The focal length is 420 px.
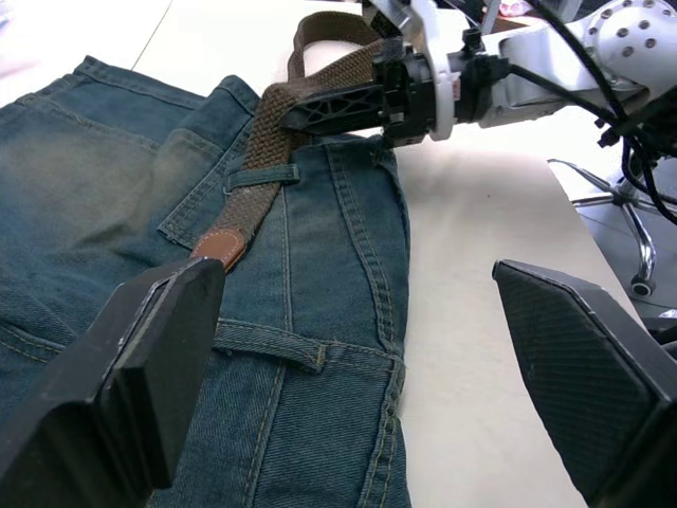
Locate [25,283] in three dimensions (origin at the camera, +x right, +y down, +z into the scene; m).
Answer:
(-0.159, 0.015, 0.212)

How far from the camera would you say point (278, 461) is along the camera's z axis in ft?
0.568

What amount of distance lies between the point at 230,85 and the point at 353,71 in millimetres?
101

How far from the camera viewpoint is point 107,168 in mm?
293

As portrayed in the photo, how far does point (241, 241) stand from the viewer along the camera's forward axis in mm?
245

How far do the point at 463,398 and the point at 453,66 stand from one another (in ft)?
0.632

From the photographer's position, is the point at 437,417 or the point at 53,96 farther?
the point at 53,96

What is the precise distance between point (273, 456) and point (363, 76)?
0.235 meters

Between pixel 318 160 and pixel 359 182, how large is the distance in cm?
3.3

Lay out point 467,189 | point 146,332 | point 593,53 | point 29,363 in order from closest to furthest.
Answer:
point 146,332 < point 29,363 < point 593,53 < point 467,189

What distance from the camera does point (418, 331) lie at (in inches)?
9.84

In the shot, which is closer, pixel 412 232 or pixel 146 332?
pixel 146 332

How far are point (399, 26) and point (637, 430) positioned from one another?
0.855 feet

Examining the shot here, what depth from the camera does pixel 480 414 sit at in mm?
217

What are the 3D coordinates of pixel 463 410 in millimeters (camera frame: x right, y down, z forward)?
(66, 82, 218)

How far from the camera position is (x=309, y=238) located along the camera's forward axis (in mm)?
254

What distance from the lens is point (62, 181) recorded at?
0.925ft

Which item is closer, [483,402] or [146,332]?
[146,332]

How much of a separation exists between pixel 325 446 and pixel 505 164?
282 mm

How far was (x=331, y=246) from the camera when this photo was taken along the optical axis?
25.0 cm

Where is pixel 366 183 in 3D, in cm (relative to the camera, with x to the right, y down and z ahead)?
(2.0, -4.7, 28.5)

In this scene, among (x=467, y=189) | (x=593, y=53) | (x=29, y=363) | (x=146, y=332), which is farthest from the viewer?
(x=467, y=189)

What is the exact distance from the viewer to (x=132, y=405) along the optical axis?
0.061 metres
